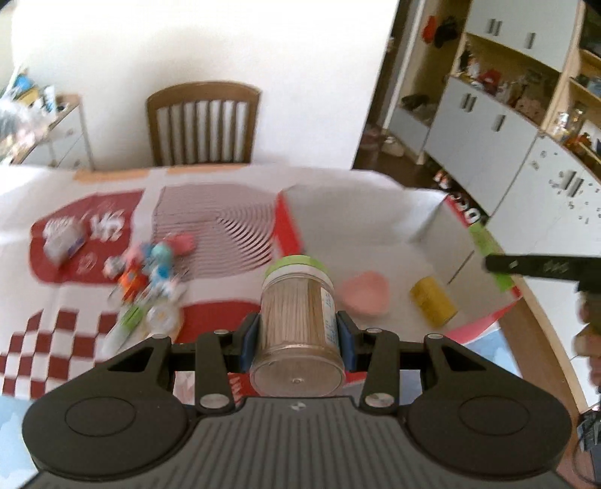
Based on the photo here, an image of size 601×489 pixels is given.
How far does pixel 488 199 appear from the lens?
1708 millimetres

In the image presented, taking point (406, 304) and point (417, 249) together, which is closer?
point (406, 304)

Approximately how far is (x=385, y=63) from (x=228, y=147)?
2.27 metres

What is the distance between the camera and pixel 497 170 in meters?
1.58

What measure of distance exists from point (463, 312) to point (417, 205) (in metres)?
0.18

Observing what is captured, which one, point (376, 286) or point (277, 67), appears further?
point (277, 67)

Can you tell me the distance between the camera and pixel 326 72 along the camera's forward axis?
98.7cm

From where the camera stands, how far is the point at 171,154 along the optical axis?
1.03 meters

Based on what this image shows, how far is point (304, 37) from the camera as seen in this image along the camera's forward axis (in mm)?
855

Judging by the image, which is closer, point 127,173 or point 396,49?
point 127,173

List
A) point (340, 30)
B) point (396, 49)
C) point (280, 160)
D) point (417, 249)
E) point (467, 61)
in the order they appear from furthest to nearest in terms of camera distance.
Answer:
1. point (396, 49)
2. point (467, 61)
3. point (280, 160)
4. point (340, 30)
5. point (417, 249)

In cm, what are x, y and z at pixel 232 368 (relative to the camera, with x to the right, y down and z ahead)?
(-2.4, 4.3, 9.4)

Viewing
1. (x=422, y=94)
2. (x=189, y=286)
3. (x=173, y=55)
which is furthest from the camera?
(x=422, y=94)

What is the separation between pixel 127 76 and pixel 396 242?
1.08 meters

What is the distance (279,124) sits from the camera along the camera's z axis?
44.24 inches

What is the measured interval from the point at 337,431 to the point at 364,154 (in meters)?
2.58

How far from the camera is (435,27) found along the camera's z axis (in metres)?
1.86

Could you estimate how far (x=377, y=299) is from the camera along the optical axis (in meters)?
0.34

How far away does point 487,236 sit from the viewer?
0.24 m

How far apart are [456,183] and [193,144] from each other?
2050mm

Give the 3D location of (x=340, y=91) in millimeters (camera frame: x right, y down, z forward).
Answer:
(184, -688, 1068)

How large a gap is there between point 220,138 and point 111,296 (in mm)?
953

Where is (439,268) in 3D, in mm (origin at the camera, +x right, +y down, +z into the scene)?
(236, 29, 426)
